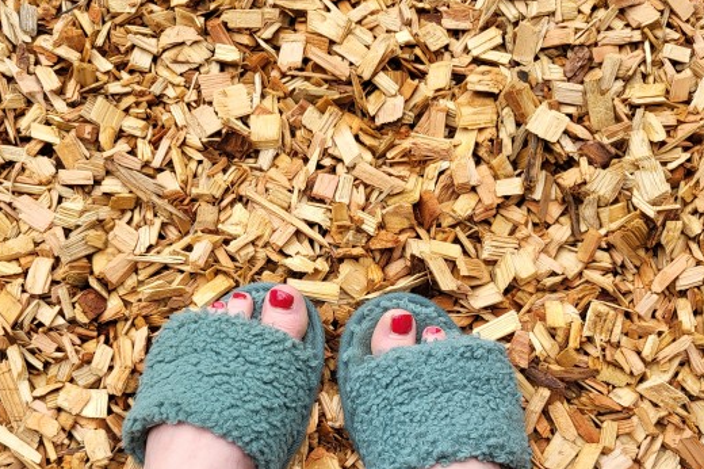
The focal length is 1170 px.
Find the distance between the slipper strap at 229,386 and the camera. (Unit: inches) 29.2
Find the distance between the green slipper at 425,408 and the camera. (Unit: inches) 29.4
Find the distance between the pair of slippers and the camera. (Unit: inches) 29.5
Find the distance between the spot at 512,317 and the camera. (Unit: inches) 30.1
Find the distance between the spot at 125,213 and the camera. (Unit: inches) 30.3
